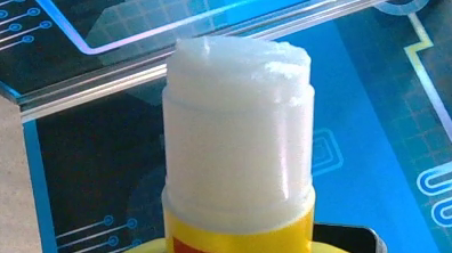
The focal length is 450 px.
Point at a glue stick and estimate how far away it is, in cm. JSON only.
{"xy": [239, 95], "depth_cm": 6.0}
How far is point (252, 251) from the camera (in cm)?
6.4
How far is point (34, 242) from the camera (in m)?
0.681
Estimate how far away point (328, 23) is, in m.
0.858
